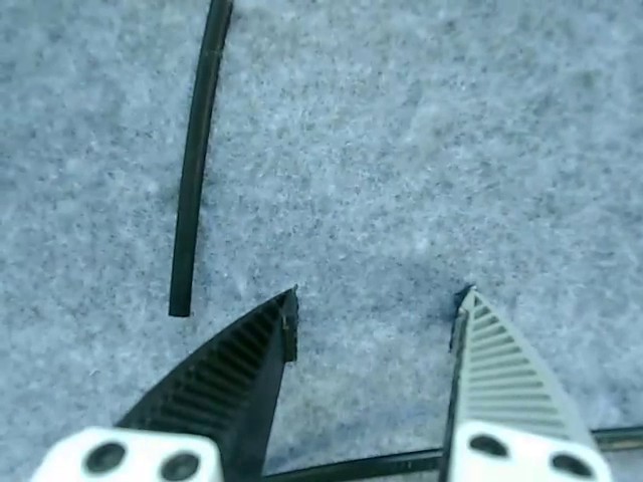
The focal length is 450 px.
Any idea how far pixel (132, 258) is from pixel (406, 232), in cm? It comes to 7.9 cm.
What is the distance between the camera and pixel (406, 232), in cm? Somewhere near 12.3 cm.
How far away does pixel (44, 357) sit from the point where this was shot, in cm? Close to 14.3 cm.
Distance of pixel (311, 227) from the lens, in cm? Pixel (311, 227) sits about 12.5 cm away.
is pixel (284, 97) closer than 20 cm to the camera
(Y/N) Y
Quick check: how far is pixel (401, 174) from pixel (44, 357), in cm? I'd say 12.3 cm.
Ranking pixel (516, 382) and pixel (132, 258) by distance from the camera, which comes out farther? Pixel (132, 258) lies farther out.
